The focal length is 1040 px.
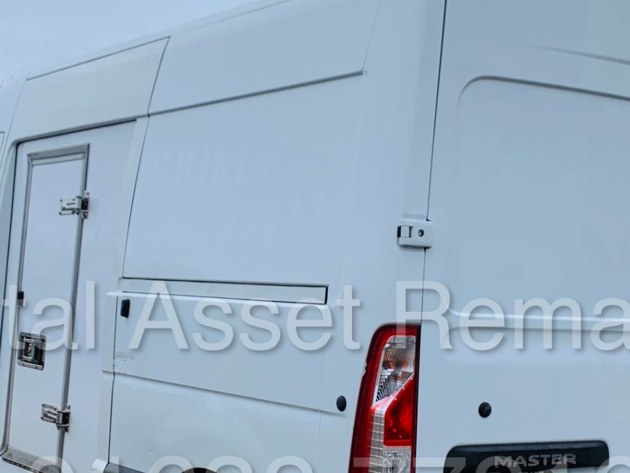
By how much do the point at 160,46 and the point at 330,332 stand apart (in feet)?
5.94

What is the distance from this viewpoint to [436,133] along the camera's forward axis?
319 centimetres

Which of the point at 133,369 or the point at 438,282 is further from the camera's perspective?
the point at 133,369

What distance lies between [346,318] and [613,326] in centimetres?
95

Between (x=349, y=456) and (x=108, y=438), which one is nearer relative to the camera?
(x=349, y=456)

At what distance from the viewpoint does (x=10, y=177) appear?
5.63 metres

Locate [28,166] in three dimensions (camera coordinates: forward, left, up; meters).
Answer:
(5.51, 1.48, 0.35)

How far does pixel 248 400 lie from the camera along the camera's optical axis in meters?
3.59

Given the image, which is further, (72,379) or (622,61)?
(72,379)

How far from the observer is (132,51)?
15.5 ft

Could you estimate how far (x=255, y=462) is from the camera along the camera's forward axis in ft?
11.5

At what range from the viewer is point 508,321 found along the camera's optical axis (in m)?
3.27

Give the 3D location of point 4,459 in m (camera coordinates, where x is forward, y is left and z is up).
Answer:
(5.33, 1.58, -1.14)

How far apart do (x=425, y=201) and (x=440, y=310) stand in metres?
0.33

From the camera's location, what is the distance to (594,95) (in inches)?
139

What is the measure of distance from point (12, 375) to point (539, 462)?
3.06 m

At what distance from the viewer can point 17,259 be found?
5492mm

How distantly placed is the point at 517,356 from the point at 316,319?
65 centimetres

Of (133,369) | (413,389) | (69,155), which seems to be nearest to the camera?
(413,389)

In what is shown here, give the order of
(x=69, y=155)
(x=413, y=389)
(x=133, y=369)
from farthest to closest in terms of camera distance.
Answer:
1. (x=69, y=155)
2. (x=133, y=369)
3. (x=413, y=389)

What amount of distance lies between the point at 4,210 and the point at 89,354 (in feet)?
4.48

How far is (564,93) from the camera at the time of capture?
11.4ft

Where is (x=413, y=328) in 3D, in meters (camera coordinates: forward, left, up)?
(3.09, -0.30, -0.27)
